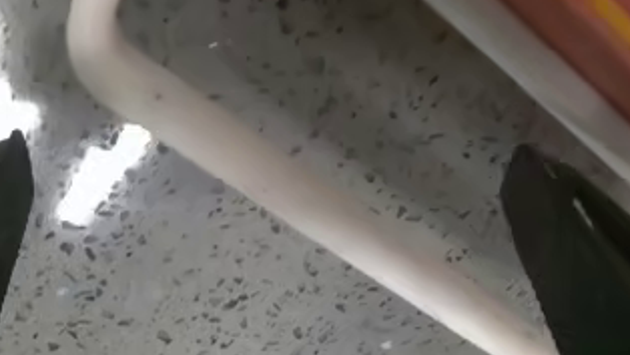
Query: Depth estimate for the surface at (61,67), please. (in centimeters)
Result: Estimated at 14.0 cm.
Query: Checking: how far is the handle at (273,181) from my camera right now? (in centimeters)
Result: 12.4 cm, roughly.
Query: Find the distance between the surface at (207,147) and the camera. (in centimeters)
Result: Around 11.7 cm.
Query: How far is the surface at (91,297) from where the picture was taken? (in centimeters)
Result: Roughly 16.8 cm.
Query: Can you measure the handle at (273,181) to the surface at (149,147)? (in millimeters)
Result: About 45 mm, straight-line.
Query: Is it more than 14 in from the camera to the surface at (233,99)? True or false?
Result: false
